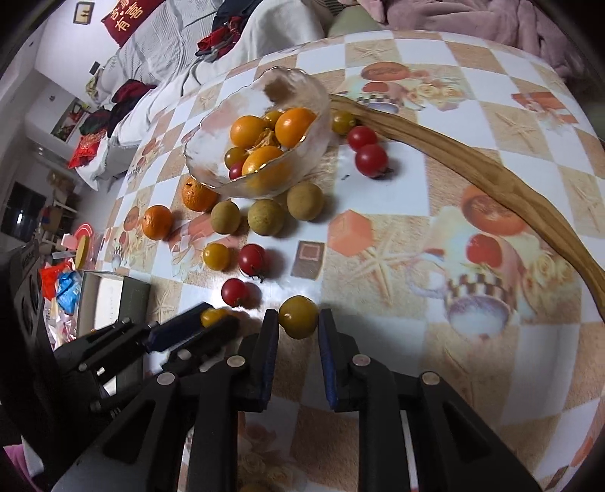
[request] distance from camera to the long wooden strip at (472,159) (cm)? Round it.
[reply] 11 centimetres, roughly.
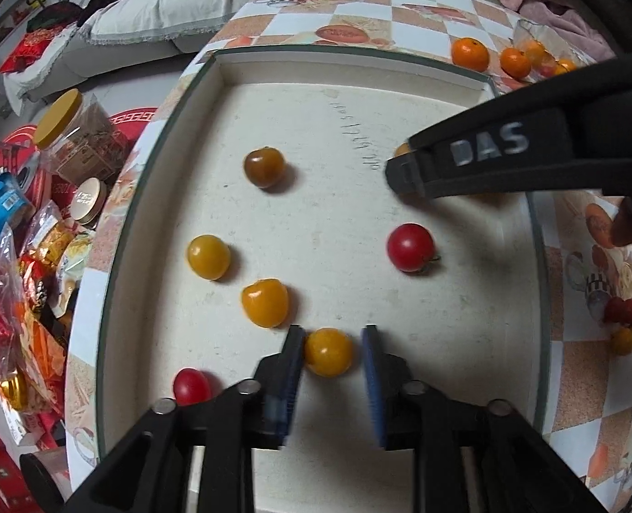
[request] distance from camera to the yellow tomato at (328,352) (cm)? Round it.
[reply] 11 centimetres, roughly.
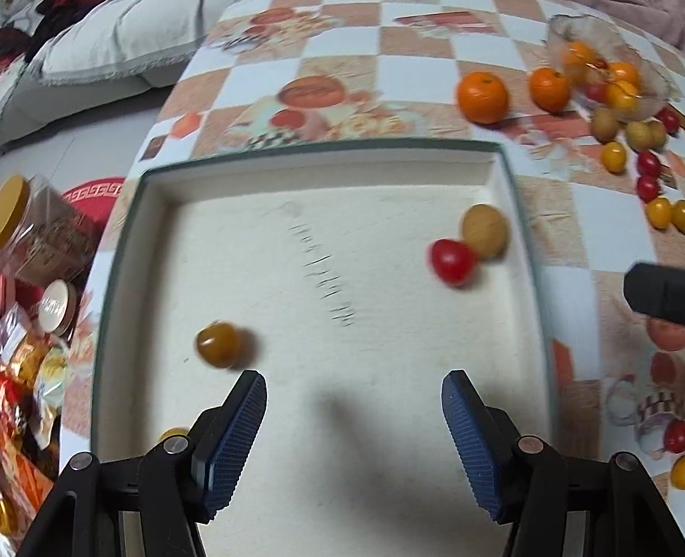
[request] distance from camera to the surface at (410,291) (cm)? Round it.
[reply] 17 centimetres, roughly.
